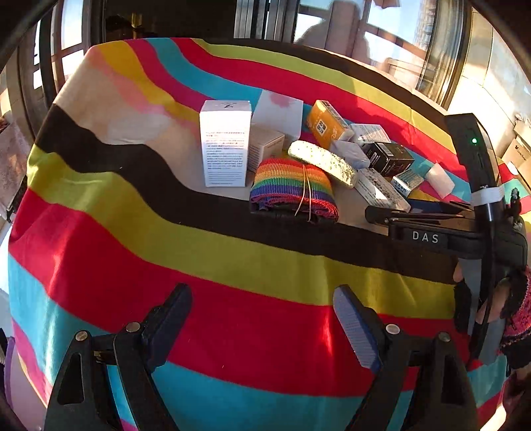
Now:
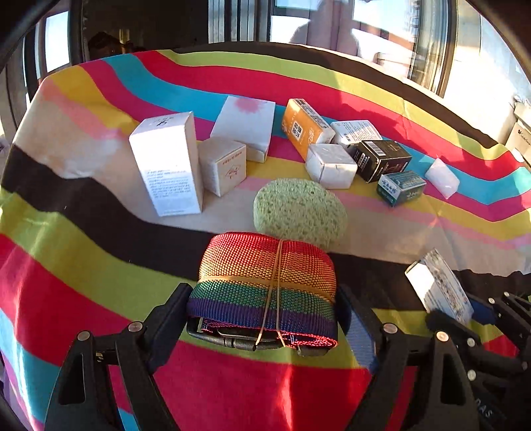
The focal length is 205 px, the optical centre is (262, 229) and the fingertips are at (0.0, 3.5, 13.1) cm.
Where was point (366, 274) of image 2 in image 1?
[379, 246]
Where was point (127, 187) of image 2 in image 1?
[177, 158]
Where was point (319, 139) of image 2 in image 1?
[340, 137]
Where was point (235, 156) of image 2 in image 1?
[276, 143]
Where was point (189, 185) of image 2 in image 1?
[242, 161]
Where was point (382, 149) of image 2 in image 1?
[391, 151]
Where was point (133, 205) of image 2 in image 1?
[181, 175]
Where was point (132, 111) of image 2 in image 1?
[172, 92]
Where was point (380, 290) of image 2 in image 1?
[390, 259]
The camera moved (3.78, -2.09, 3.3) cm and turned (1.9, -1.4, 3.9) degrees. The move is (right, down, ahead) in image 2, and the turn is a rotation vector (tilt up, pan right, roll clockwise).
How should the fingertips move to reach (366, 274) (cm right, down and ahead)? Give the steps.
In image 1: (379, 246)
Lens distortion: too large to triangulate
Depth by eye ≈ 14.0 cm
Right of the camera ≈ 8.0 cm
Down from the camera ≈ 3.4 cm
From the fingertips = (right, down, depth) - fingertips = (8.0, 3.4, 14.0) - (0.0, 3.5, 13.1) = (8.0, -0.1, 0.9) cm
Is that point where the fingertips would close? no
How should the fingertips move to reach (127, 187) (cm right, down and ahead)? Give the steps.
In image 1: (177, 158)
Lens distortion: too large to triangulate
Depth by eye ≈ 15.3 cm
Right of the camera ≈ -12.1 cm
Down from the camera ≈ -3.8 cm
From the fingertips = (right, down, depth) - fingertips = (-12.1, -3.8, 15.3) - (0.0, 3.5, 13.1) = (-12.1, -7.3, 2.2) cm
Is that point where the fingertips would close? no
